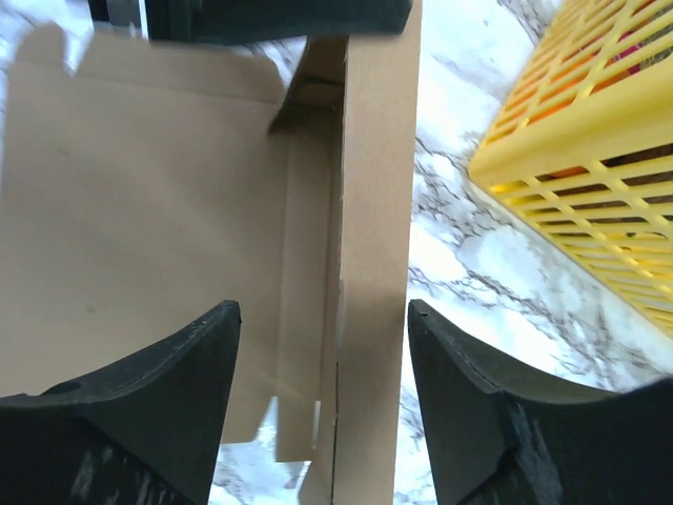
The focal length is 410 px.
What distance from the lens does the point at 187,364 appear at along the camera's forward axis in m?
0.098

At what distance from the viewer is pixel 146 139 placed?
249 mm

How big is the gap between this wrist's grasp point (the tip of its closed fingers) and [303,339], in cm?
13.1

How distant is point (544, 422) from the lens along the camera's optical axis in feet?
0.168

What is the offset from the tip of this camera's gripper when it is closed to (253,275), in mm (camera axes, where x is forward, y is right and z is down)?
(117, -49, -6)

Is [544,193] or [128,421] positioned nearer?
[128,421]

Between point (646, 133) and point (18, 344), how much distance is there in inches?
12.71

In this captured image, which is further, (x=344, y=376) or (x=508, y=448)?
(x=344, y=376)

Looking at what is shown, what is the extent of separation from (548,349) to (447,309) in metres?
0.097

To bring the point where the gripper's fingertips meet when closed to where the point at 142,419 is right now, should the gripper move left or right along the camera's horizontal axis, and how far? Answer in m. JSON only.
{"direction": "left", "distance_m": 0.030}

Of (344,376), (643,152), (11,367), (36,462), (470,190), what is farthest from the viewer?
(470,190)

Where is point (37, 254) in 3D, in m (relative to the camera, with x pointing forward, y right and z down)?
(0.234, -0.173, 0.000)

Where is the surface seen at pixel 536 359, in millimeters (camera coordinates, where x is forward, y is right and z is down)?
(323, 156, 82)

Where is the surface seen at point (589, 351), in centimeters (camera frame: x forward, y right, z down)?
(33.7, 20.6, 8.0)

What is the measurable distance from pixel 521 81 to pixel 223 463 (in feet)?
1.082

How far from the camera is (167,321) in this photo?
253 mm

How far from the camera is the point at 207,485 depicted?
11.2 centimetres

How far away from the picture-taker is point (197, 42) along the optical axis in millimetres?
106

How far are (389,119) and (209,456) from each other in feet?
0.383

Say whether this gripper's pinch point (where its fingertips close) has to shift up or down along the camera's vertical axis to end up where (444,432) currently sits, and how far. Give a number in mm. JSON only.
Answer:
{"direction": "down", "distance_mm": 24}

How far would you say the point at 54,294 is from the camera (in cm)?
23.7

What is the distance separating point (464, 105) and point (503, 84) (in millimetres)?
39

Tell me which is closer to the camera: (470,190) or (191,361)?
(191,361)

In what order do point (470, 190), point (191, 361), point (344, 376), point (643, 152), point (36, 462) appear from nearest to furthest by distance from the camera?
point (36, 462) → point (191, 361) → point (344, 376) → point (643, 152) → point (470, 190)

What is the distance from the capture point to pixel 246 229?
0.265m

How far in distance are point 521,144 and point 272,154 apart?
0.150 meters

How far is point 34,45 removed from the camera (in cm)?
23.3
